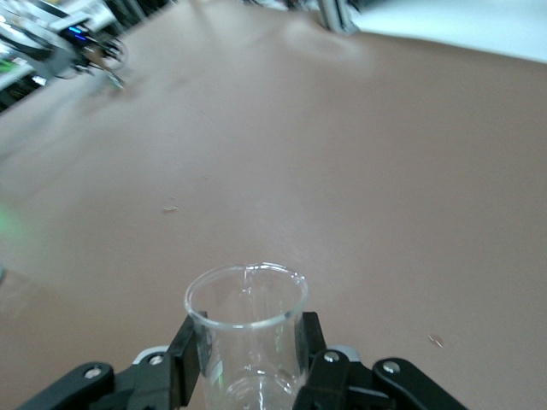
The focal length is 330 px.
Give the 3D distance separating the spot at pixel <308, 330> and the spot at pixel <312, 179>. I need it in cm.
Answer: Around 28.3 cm
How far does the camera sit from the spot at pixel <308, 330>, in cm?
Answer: Around 13.6 cm
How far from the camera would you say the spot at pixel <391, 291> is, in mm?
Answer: Around 279 mm
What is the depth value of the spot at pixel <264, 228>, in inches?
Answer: Around 15.1 in
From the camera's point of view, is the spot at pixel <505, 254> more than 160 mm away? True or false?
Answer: True
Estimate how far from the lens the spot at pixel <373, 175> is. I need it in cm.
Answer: Around 37.1 cm
